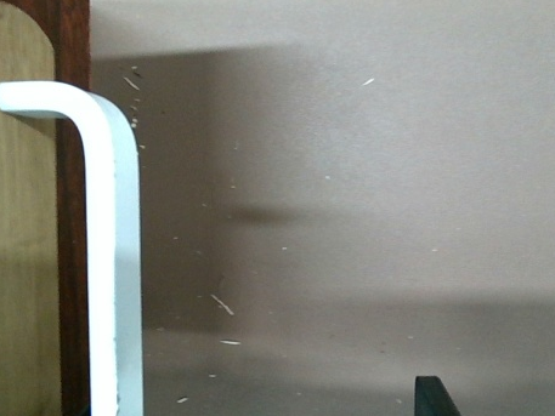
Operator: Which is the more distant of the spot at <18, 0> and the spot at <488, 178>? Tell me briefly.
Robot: I'd go with the spot at <488, 178>.
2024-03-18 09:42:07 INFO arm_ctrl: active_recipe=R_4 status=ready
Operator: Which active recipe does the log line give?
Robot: The log line gives the active recipe as R_4.
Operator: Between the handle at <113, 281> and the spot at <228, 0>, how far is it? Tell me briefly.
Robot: Roughly 0.208 m in a straight line.
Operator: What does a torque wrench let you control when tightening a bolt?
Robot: How much turning force is applied.
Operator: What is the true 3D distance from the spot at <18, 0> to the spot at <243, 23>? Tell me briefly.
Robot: 0.148 m or so.
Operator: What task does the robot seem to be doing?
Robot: It may be reaching for the handle to open or close something, but the photo alone doesn't make that certain.
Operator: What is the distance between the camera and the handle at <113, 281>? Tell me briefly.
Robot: 0.114 m from the camera.
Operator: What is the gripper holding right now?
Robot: Nothing that can be seen.
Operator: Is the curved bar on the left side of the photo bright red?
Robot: No, it's white.
